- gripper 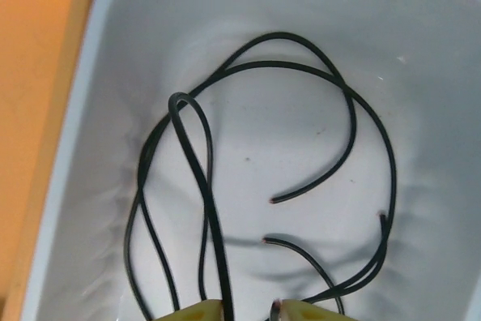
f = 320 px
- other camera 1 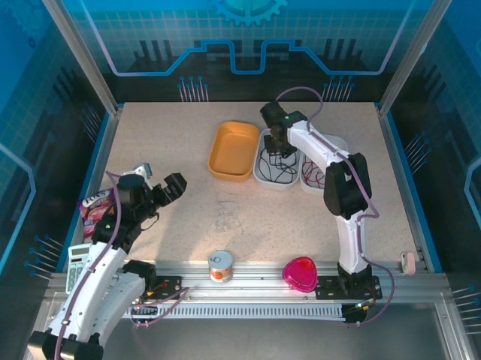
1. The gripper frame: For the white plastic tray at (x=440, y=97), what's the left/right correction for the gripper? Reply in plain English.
Laterally, the white plastic tray at (x=440, y=97) lies away from the gripper tips by 8.9 centimetres to the right.
